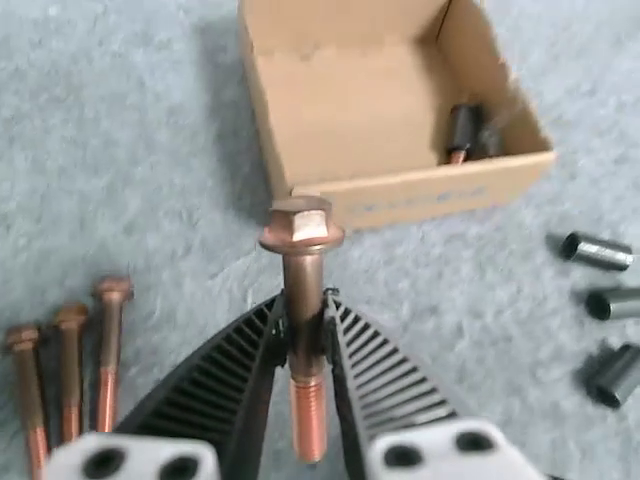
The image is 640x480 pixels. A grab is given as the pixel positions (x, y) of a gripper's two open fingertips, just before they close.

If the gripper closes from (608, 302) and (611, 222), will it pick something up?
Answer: No

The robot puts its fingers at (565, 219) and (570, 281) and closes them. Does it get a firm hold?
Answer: Yes

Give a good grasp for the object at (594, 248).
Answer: [[591, 231], [593, 281]]

